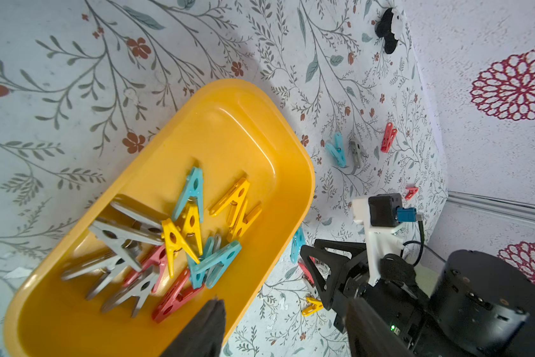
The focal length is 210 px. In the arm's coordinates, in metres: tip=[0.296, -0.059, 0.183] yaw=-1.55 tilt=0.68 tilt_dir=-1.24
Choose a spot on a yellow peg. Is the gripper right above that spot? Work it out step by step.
Yellow peg: at (234, 198)
Where the gripper would land: (192, 206)
Offset right in the picture ≈ 0.045 m
Offset up in the picture ≈ -0.001 m
Picture right, in the arm's axes = (cos(yaw), sin(yaw)) = (cos(-1.55), sin(-1.55)) = (0.021, -1.000)
Picture up, in the arm's axes = (-sin(yaw), cos(yaw)) = (1.000, 0.021)
Move = offset right × picture right + offset up × picture up = 0.045 × (0.021, -1.000) + (-0.001) × (1.000, 0.021) = (0.000, -0.045) m
Target = tip + move = (0.296, -0.059) + (0.000, -0.045) = (0.296, -0.104) m
Distance to move = √(0.000² + (-0.045)²) = 0.045 m
Lined up (within 0.02 m)? 0.045 ≥ 0.02, so no
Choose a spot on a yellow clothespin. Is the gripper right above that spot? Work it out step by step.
Yellow clothespin: at (315, 307)
Where the gripper would land: (192, 206)
Offset right in the picture ≈ 0.193 m
Offset up in the picture ≈ -0.236 m
Picture right, in the arm's axes = (cos(yaw), sin(yaw)) = (cos(-1.55), sin(-1.55)) = (0.021, -1.000)
Picture up, in the arm's axes = (-sin(yaw), cos(yaw)) = (1.000, 0.021)
Move = offset right × picture right + offset up × picture up = 0.193 × (0.021, -1.000) + (-0.236) × (1.000, 0.021) = (-0.232, -0.198) m
Target = tip + move = (0.296, -0.059) + (-0.232, -0.198) = (0.064, -0.257) m
Distance to move = √((-0.232)² + (-0.198)²) = 0.305 m
Lined up (within 0.02 m)? 0.305 ≥ 0.02, so no
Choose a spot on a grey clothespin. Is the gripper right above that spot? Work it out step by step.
Grey clothespin: at (138, 290)
Where the gripper would land: (192, 206)
Offset right in the picture ≈ -0.057 m
Offset up in the picture ≈ -0.063 m
Picture right, in the arm's axes = (cos(yaw), sin(yaw)) = (cos(-1.55), sin(-1.55)) = (0.021, -1.000)
Picture up, in the arm's axes = (-sin(yaw), cos(yaw)) = (1.000, 0.021)
Move = offset right × picture right + offset up × picture up = -0.057 × (0.021, -1.000) + (-0.063) × (1.000, 0.021) = (-0.064, 0.056) m
Target = tip + move = (0.296, -0.059) + (-0.064, 0.056) = (0.232, -0.003) m
Distance to move = √((-0.064)² + 0.056²) = 0.085 m
Lined up (within 0.02 m)? 0.085 ≥ 0.02, so no
